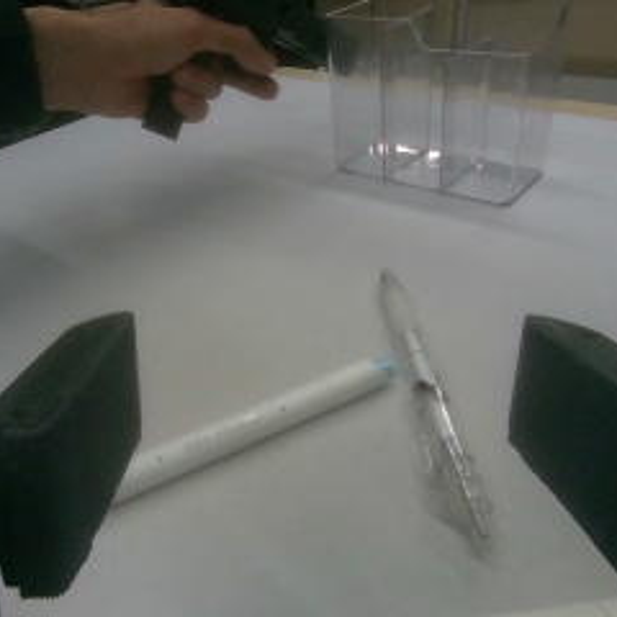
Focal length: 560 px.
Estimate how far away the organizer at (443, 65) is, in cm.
33.5
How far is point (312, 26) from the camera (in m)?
0.333
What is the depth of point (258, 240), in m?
0.334
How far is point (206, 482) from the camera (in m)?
0.200
